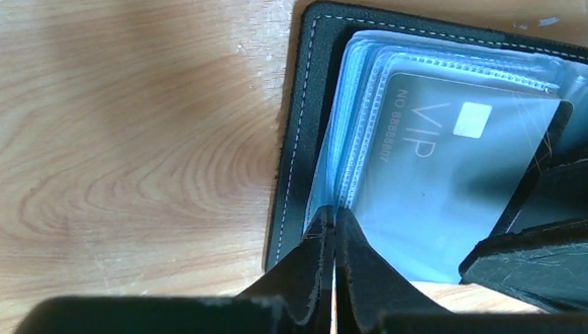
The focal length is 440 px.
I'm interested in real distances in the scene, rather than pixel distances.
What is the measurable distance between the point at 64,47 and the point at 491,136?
0.117 m

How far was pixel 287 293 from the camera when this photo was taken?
78 millimetres

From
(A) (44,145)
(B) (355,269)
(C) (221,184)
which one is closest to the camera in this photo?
(B) (355,269)

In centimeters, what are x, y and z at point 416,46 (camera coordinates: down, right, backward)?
(-3.4, 3.4, -11.9)

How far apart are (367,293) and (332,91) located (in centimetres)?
6.7

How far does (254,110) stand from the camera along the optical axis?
0.421ft

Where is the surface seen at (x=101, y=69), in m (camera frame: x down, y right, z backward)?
(-0.024, -0.046, -0.110)

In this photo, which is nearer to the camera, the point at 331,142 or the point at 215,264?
the point at 331,142

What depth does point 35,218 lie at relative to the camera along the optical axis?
0.126 m

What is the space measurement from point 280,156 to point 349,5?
5.0 centimetres

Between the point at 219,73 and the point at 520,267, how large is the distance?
101 millimetres

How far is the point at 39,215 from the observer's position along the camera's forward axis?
0.414 ft

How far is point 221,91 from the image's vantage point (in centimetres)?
12.2

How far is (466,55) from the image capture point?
120mm

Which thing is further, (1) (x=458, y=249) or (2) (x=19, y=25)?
(1) (x=458, y=249)

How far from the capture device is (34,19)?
0.100 m

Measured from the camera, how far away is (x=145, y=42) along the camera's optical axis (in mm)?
109

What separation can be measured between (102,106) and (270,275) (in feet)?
0.204

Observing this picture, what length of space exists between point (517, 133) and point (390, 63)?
4.8 cm

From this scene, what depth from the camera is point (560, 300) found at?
0.421 ft

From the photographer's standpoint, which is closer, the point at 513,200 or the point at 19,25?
the point at 19,25

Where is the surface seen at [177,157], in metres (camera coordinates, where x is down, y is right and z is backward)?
(-0.003, -0.033, -0.129)

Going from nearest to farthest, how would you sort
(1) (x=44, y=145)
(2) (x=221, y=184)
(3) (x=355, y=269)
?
(3) (x=355, y=269), (1) (x=44, y=145), (2) (x=221, y=184)
